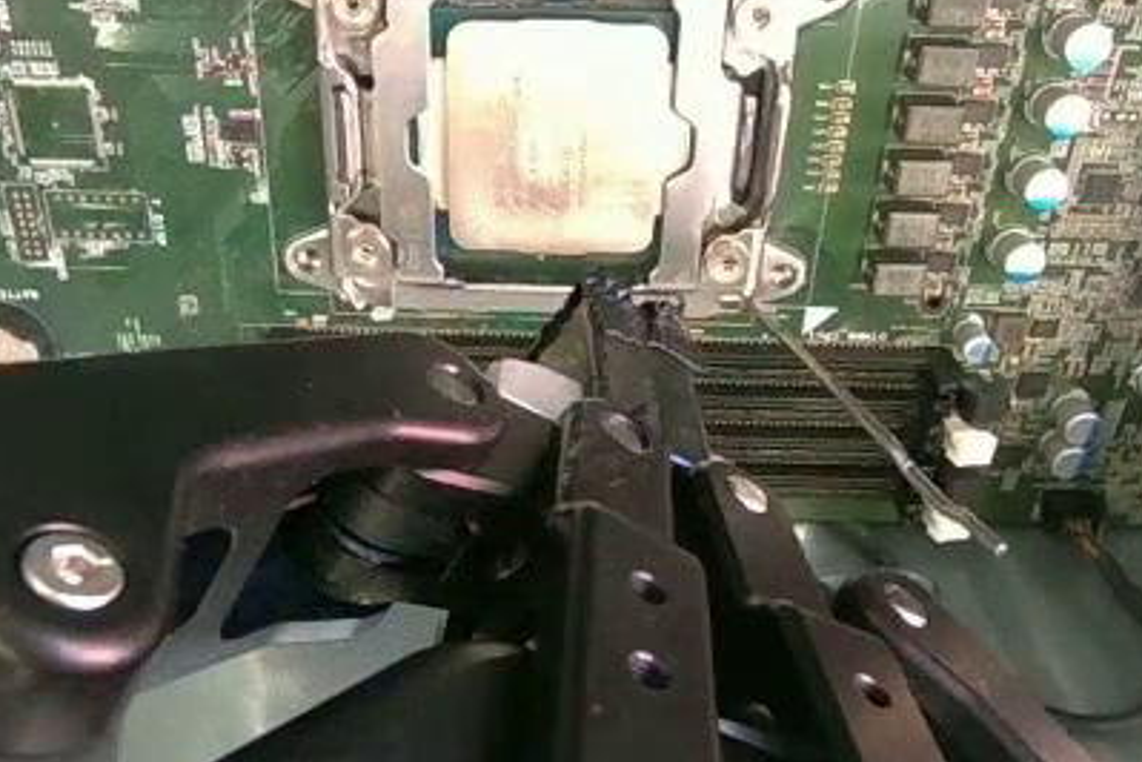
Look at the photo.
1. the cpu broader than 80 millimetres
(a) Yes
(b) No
b
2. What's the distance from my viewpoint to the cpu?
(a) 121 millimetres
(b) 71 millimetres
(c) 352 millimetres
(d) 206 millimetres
d
